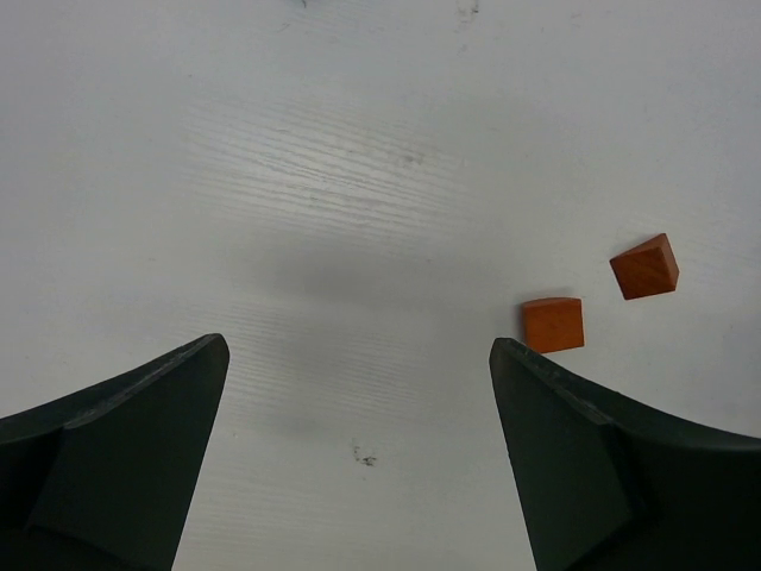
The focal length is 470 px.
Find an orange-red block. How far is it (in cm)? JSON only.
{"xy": [553, 324], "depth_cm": 27.3}
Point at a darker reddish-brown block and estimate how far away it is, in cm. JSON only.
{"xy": [645, 265], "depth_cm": 28.0}
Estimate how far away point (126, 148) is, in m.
0.251
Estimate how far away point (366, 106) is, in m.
0.261
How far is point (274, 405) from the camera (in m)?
0.280
